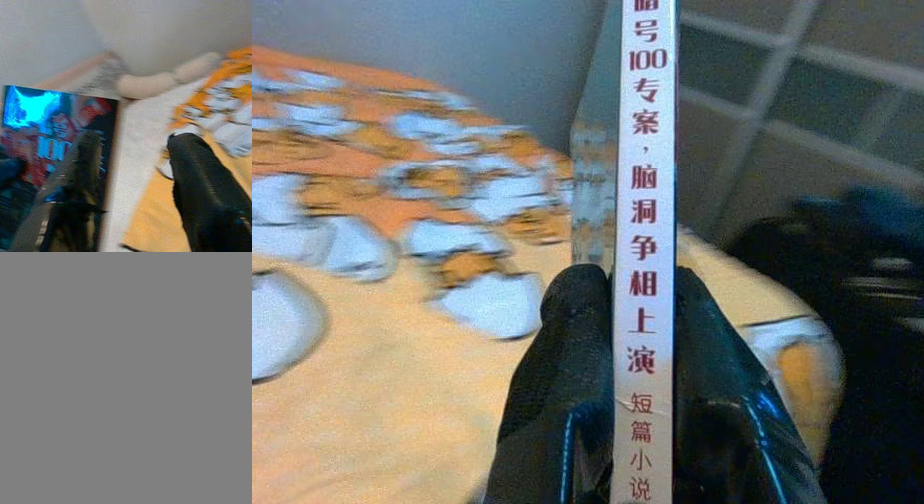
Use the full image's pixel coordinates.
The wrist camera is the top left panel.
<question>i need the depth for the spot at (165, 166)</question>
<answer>roughly 54.3 centimeters</answer>
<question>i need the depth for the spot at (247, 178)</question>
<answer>roughly 38.2 centimeters</answer>
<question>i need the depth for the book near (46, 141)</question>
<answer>roughly 22.6 centimeters</answer>
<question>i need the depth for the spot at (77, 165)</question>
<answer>roughly 7.1 centimeters</answer>
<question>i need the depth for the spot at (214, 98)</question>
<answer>roughly 82.6 centimeters</answer>
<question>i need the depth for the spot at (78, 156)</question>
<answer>roughly 7.5 centimeters</answer>
